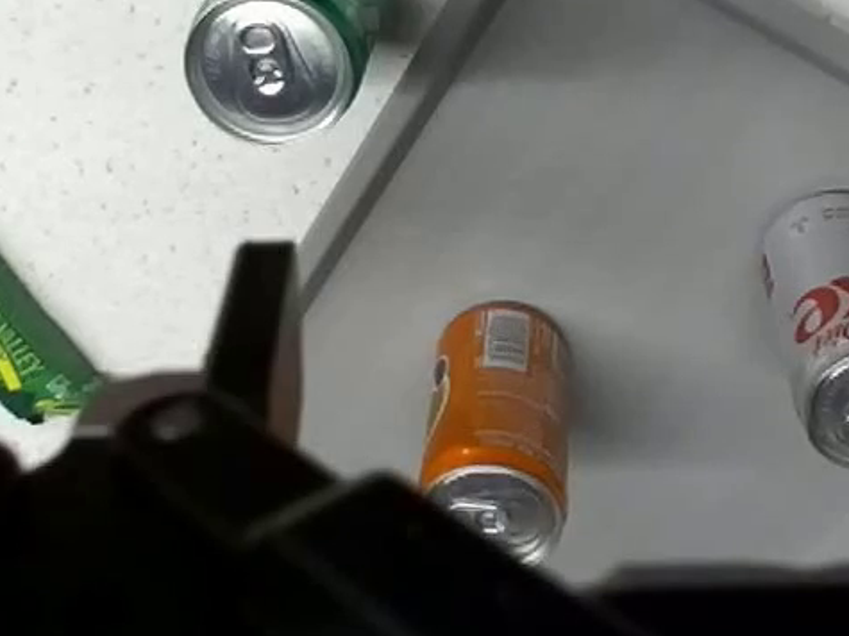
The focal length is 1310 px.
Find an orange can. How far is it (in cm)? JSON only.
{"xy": [501, 395], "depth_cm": 52.2}
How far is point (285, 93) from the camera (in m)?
0.41
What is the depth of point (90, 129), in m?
0.55
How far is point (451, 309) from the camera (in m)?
0.57
